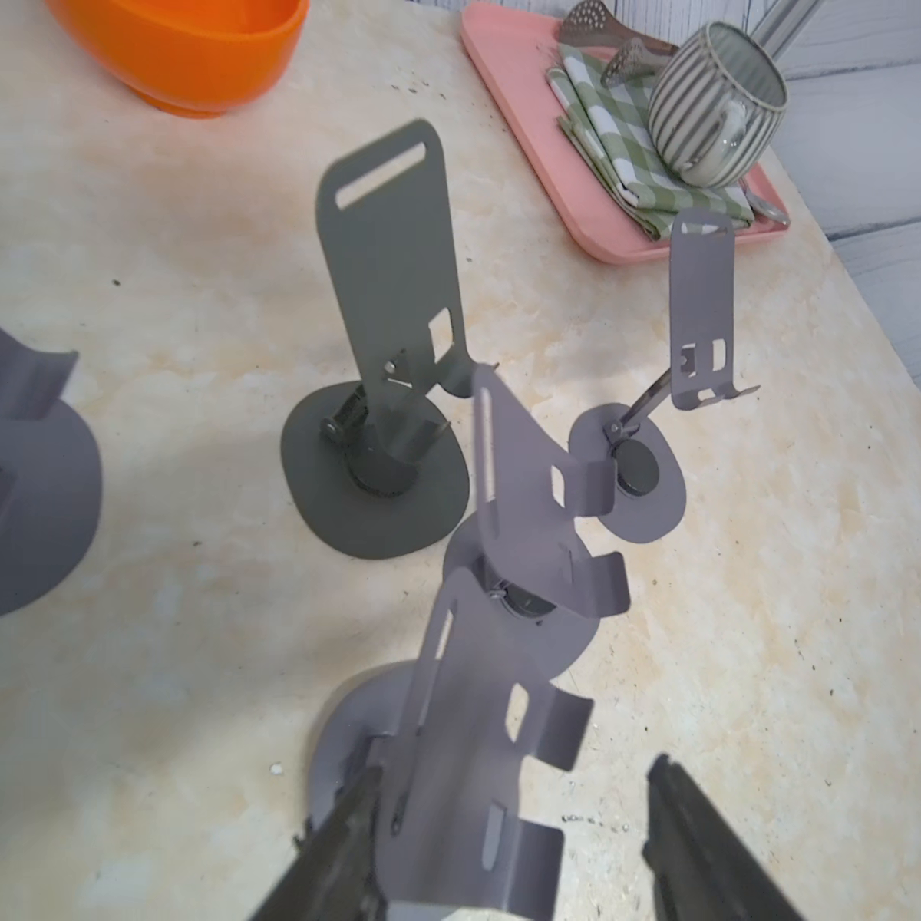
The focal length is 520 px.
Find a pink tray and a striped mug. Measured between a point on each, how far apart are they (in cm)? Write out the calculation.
Pink tray: pixel (507, 36), depth ≈ 40.5 cm
Striped mug: pixel (717, 107), depth ≈ 37.4 cm
Difference across the image ≈ 16.9 cm
Depth difference = 40.5 - 37.4 = 3.1 cm
Total distance = √(difference across the image² + depth difference²) = √(16.9² + 3.1²) = 17.2 cm
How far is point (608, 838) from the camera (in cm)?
22.6
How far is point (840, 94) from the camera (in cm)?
55.4
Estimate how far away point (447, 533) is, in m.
0.239
